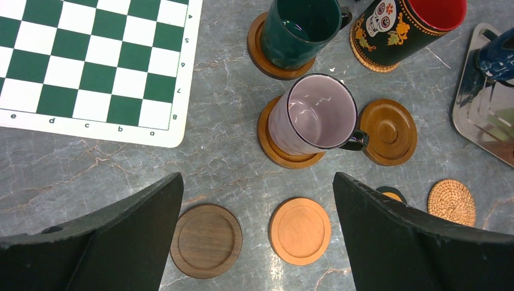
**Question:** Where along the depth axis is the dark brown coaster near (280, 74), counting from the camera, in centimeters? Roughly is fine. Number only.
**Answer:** 38

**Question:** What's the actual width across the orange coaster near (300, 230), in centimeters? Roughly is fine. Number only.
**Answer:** 9

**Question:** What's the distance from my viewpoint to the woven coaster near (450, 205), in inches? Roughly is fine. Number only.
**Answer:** 17

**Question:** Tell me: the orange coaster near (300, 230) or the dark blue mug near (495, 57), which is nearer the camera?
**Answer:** orange coaster

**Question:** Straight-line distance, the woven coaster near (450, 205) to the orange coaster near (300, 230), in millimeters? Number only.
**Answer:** 274

